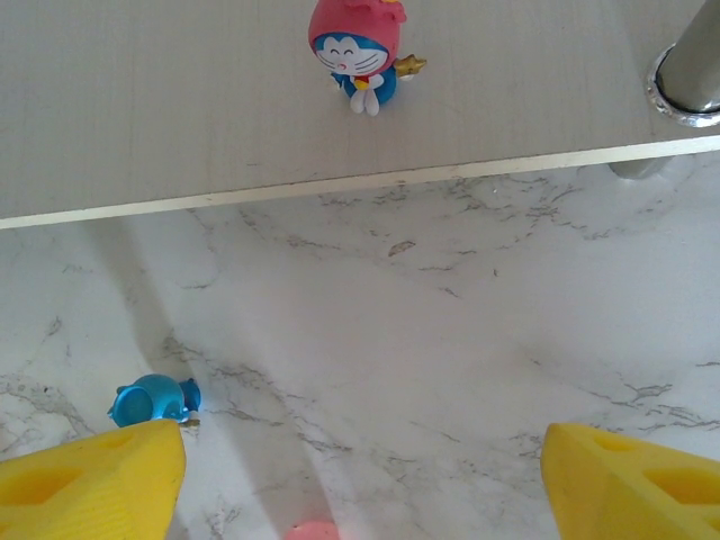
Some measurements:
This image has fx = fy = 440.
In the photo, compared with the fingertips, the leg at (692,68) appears higher.
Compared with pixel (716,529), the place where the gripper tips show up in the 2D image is higher.
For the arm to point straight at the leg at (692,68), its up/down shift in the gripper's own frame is 7 centimeters up.
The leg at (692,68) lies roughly 14 centimeters from the fingertips.
